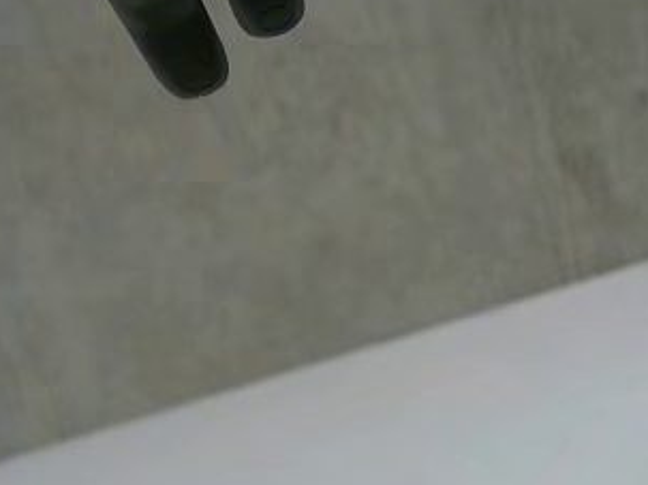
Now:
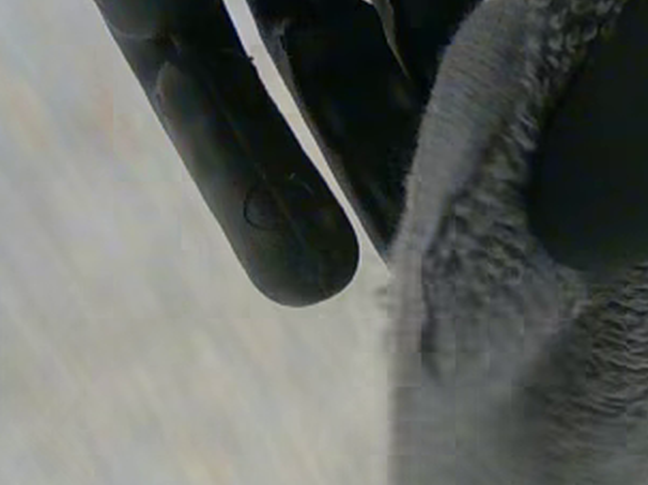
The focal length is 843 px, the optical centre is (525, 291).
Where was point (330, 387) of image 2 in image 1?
[310, 176]
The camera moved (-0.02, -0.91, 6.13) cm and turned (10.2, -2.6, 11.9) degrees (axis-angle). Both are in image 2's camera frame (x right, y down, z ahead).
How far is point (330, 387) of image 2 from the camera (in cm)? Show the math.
In image 1: (310, 176)
Lens distortion: small
With the camera's turn undone = (310, 176) rotated by (-10.2, 2.6, -11.9) degrees = (348, 368)
Parallax in y = 368 − 387 = -19 px
Pixels from centre = 368 − 291 = 77 px
Depth = (focal length × move down − pixels from centre × move ahead) ÷ parallax = (843 × (-0.91) − 77 × 6.13) ÷ (-19) = (-767.13 − 472.01) ÷ (-19) = -1239.14 ÷ (-19) = 65.2 cm
